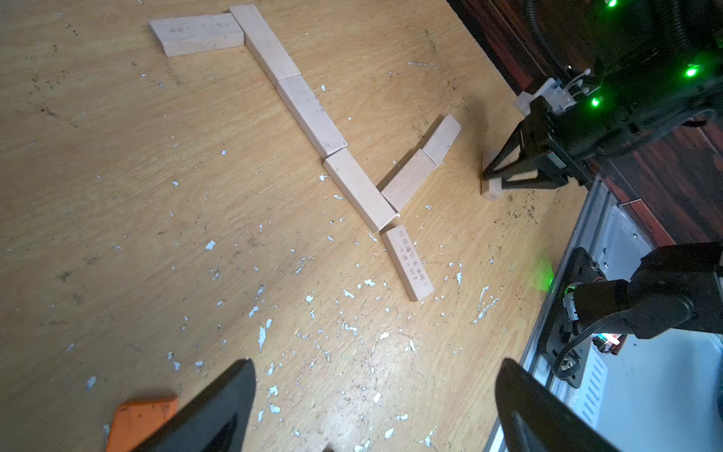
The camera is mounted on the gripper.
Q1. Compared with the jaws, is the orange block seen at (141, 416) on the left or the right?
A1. left

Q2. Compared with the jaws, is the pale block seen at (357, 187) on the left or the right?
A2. left

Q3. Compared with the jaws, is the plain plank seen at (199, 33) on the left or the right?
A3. left

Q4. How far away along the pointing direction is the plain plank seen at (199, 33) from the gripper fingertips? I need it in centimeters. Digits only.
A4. 23.4

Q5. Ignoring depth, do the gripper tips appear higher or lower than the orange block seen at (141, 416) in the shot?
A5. higher

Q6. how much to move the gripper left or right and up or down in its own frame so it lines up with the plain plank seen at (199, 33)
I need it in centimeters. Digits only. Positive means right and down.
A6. (-16.4, -13.4)

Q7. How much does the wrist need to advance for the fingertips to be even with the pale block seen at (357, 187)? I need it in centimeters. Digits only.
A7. 19.7

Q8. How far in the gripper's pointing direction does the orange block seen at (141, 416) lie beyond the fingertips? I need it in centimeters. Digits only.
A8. 2.8

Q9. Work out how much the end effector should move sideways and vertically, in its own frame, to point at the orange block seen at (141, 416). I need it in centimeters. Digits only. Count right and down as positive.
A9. (-14.1, 7.9)

